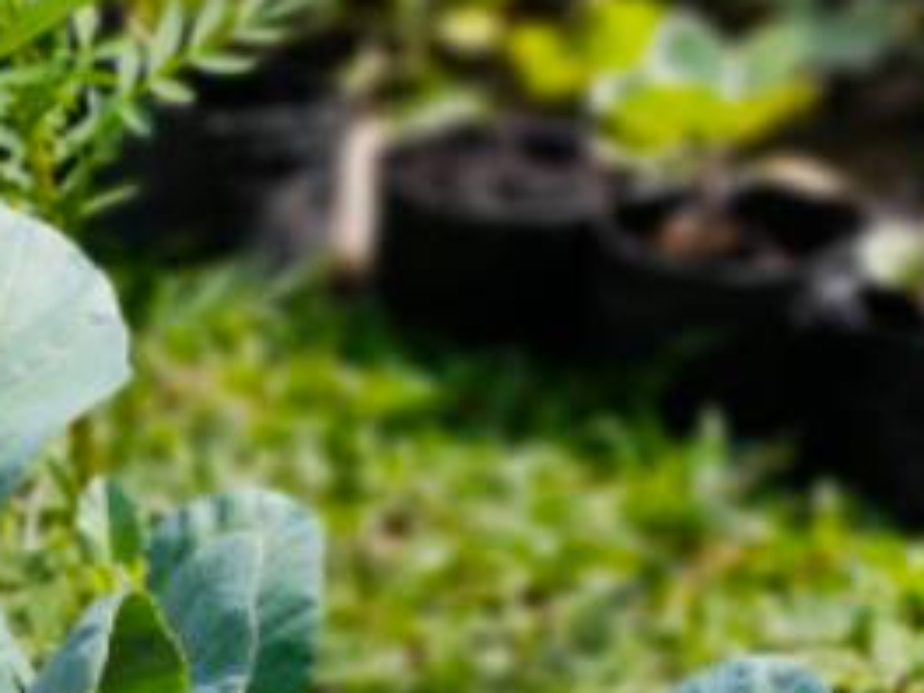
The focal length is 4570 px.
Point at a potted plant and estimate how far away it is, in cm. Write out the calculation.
Location: (715, 215)
Opposite edges: (708, 22), (740, 428)
Apparent span = sqrt((740 - 708)^2 + (428 - 22)^2) = 407 px
Physical span: about 23.4 cm
Depth = focal length * physical span / apparent span = 4570 * 23.4 / 407 = 262.7 cm
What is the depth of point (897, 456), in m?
2.462
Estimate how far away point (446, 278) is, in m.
2.652
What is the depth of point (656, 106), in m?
2.613
